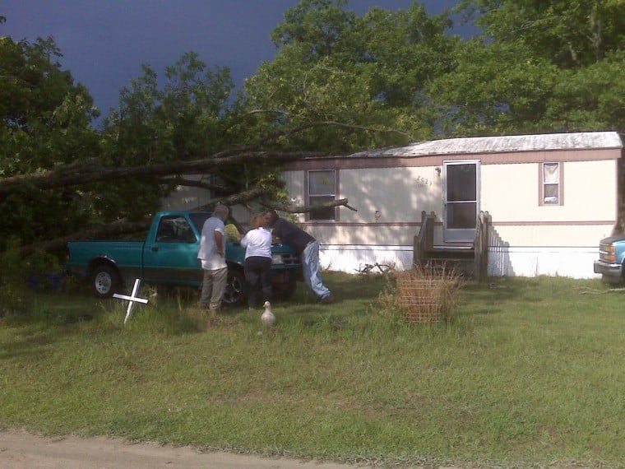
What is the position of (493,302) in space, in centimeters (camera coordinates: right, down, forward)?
(302, 113, 1212)

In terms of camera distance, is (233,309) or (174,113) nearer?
(233,309)

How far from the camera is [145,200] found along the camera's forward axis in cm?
1606

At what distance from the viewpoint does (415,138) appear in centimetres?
2072

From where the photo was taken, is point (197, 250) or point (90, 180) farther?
point (90, 180)

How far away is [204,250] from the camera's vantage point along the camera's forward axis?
10336 millimetres

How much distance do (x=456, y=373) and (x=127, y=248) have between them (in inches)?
279

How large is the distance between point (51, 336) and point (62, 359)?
1.22 metres

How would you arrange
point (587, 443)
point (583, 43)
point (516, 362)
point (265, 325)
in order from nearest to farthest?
point (587, 443)
point (516, 362)
point (265, 325)
point (583, 43)

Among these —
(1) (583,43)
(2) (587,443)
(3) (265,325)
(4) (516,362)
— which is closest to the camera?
(2) (587,443)

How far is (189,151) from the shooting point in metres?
15.6

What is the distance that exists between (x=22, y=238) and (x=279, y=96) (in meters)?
6.78

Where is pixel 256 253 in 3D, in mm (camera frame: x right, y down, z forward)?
(-816, 268, 10547)

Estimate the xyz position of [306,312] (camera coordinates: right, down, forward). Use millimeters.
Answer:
(-92, 1160, 10867)

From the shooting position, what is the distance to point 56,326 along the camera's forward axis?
972 cm

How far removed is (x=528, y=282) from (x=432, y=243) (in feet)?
7.92

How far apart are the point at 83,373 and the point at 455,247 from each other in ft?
33.1

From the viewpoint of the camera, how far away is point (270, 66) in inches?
1084

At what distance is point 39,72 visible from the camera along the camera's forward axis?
1650 cm

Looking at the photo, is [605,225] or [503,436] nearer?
[503,436]

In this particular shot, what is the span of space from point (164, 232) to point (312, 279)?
2.70 m

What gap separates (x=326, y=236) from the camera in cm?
1734

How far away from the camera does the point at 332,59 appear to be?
32.0m
